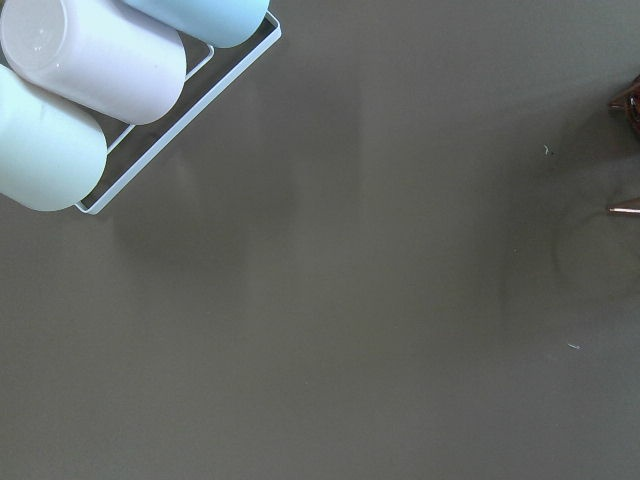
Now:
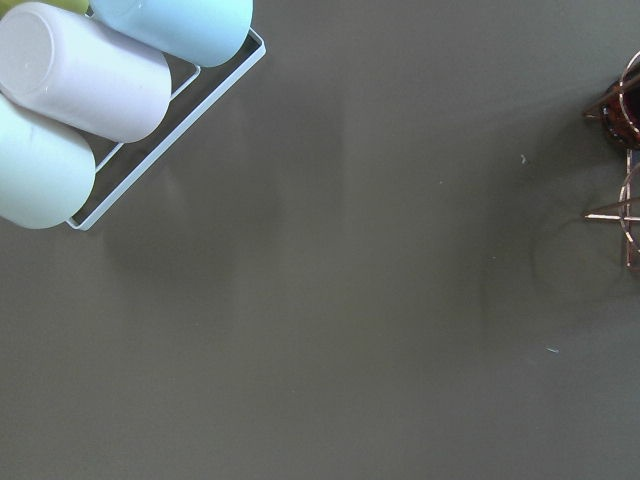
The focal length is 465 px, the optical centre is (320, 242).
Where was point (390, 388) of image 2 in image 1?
[404, 382]
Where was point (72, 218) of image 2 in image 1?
[81, 202]
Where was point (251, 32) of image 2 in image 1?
[268, 15]
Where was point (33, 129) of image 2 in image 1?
[43, 107]
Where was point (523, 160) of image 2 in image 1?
[546, 151]
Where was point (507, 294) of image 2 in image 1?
[526, 288]
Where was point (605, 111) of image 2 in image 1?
[632, 101]
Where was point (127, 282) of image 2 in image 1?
[137, 269]
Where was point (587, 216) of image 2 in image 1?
[611, 210]
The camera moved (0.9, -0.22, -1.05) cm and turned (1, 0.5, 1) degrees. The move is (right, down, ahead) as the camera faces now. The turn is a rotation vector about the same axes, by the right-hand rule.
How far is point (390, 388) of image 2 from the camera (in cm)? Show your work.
Match in image 1: (404, 382)
Lens distortion: small
Without the rotation = (404, 382) rotated by (-1, -0.5, -1) degrees = (403, 389)
Shift in x = 403 − 390 = 13 px
Pixels from centre = 403 − 320 = 83 px
Depth = (focal length × move right − pixels from centre × move ahead) ÷ shift = (465 × 0.9 − 83 × (-1.05)) ÷ 13 = (418.5 − (-87.15)) ÷ 13 = 505.65 ÷ 13 = 38.9 cm
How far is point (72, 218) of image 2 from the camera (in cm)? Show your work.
Match in image 1: (81, 202)
Lens distortion: small
Without the rotation = (81, 202) rotated by (-1, -0.5, -1) degrees = (76, 214)
Shift in x = 76 − 72 = 4 px, too small to triangulate
Depth by eye ≈ 39.4 cm
